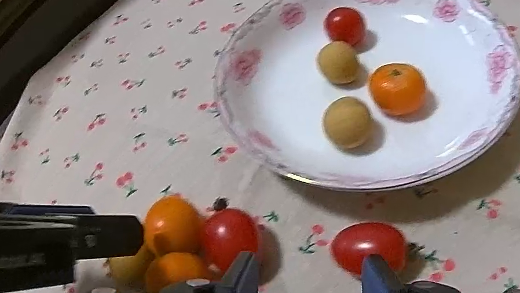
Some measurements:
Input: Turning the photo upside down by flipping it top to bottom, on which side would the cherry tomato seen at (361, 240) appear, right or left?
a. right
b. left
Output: a
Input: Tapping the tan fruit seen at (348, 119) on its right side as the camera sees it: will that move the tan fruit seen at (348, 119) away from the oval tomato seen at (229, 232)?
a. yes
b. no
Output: b
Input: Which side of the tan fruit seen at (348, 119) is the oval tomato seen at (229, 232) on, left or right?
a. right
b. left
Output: b
